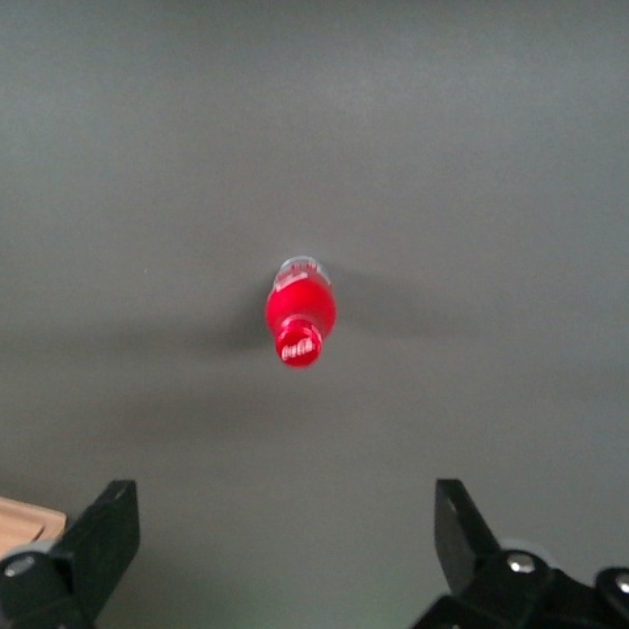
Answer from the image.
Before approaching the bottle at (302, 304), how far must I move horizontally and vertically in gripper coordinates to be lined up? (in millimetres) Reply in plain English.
In the gripper's frame, pointing the fingers straight at the bottle at (302, 304) calls for a shift of 2 millimetres right and 38 millimetres up.
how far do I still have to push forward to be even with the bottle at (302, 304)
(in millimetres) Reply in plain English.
The forward distance from the fingertips along the gripper's pointing direction to the bottle at (302, 304) is 178 millimetres.
